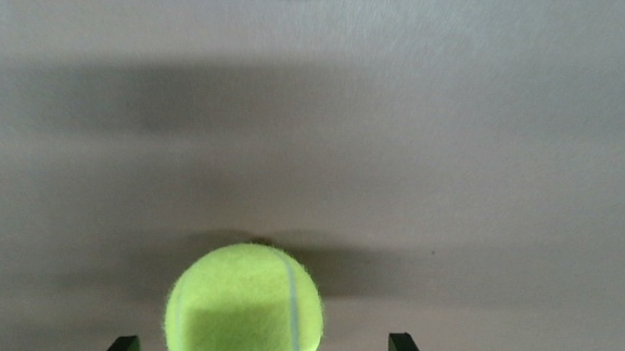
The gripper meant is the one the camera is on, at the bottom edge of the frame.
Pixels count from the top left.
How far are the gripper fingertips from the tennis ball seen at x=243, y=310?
About 2 centimetres
